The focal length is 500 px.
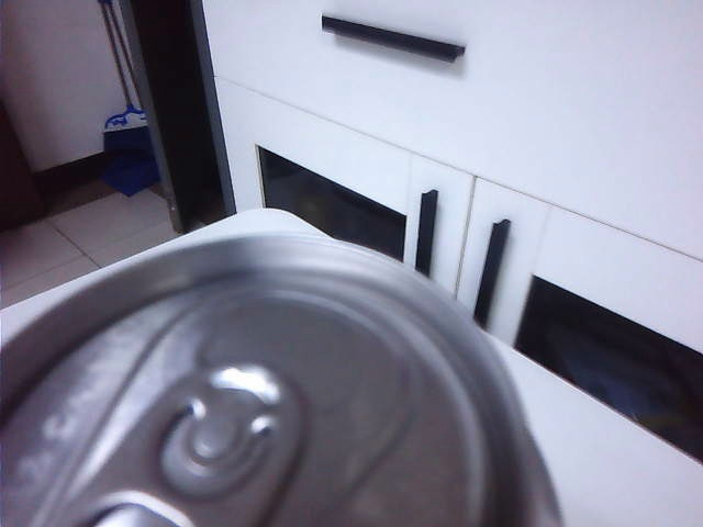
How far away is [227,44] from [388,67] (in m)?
0.25

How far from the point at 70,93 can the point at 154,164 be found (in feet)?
1.45

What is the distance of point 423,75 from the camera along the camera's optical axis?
426mm

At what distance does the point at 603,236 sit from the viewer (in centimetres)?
37.8

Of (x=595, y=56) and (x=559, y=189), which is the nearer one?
(x=595, y=56)

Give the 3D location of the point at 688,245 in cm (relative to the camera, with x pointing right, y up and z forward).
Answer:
(22.3, 1.1, 33.8)

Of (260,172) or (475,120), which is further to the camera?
(260,172)

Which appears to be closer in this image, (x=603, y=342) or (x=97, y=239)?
(x=603, y=342)

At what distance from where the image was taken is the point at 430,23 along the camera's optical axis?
1.312 ft

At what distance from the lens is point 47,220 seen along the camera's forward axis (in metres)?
2.09

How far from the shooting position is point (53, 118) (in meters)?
2.05

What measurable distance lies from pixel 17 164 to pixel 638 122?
2.19 meters

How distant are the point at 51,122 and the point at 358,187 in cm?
201.4

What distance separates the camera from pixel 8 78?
186.4cm

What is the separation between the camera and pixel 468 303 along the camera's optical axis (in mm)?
509

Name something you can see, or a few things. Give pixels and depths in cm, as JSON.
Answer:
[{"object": "blue broom", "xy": [126, 125], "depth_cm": 226.9}]

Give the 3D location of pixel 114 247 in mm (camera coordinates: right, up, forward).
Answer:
(-946, 56, 1954)

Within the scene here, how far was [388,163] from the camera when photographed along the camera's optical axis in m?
0.50
